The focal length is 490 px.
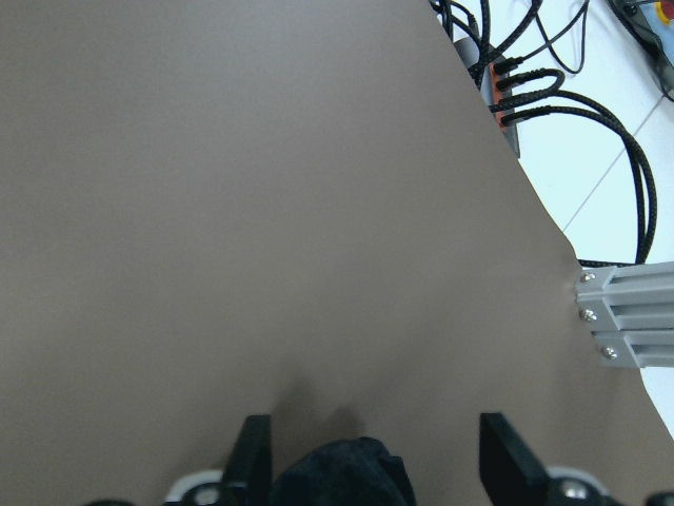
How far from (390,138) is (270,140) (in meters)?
0.060

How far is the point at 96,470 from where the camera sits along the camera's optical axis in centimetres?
15.9

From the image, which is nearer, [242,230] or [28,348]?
[28,348]

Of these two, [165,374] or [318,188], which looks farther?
[318,188]

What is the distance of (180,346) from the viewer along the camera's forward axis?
17.7 cm

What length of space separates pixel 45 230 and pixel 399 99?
16.0cm

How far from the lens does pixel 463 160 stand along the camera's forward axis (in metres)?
0.251

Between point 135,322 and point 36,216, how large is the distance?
4.7cm

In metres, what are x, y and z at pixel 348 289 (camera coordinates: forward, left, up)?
(0.212, -0.005, -0.015)

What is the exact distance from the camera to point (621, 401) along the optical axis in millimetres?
292

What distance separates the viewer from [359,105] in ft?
0.733

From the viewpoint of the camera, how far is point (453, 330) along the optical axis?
23.7 centimetres

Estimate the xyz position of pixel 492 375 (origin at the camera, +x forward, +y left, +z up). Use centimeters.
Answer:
(24.6, -7.8, -6.0)

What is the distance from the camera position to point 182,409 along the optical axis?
17.4cm

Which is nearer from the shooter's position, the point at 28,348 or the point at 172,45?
the point at 28,348

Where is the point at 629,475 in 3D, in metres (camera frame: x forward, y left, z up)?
(0.288, -0.172, -0.130)

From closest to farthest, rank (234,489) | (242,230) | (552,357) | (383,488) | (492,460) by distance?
(234,489) < (492,460) < (383,488) < (242,230) < (552,357)

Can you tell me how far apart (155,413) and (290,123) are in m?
0.124

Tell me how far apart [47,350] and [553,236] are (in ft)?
0.819

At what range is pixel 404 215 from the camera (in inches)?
9.05

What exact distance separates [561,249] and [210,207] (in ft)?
0.655

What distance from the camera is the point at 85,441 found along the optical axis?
6.24 inches

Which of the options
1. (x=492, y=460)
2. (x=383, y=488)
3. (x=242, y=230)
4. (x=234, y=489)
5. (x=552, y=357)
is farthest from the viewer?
(x=552, y=357)
